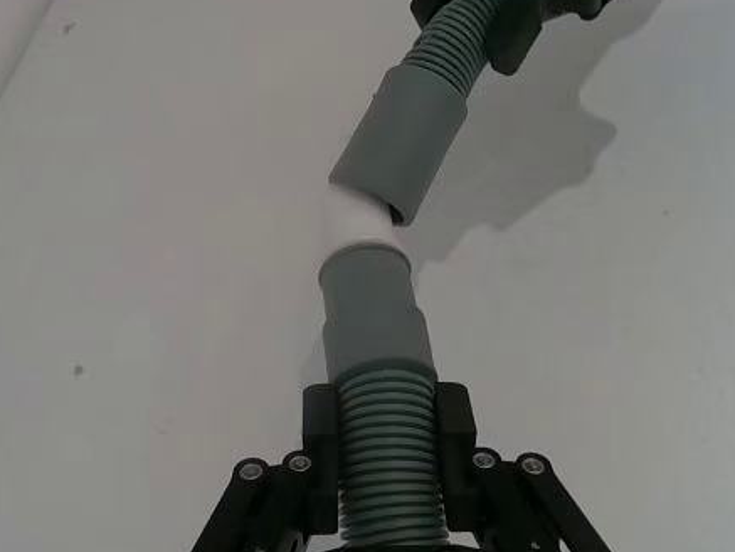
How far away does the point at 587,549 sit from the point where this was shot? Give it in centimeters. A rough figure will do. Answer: Its depth is about 12cm.
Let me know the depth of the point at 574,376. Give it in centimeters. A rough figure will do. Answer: Roughly 26cm from the viewpoint.
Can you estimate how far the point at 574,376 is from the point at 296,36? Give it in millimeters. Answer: ~276mm
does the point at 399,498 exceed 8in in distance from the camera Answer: No
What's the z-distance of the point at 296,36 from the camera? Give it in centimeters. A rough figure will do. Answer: Approximately 42cm.
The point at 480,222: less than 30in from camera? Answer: Yes
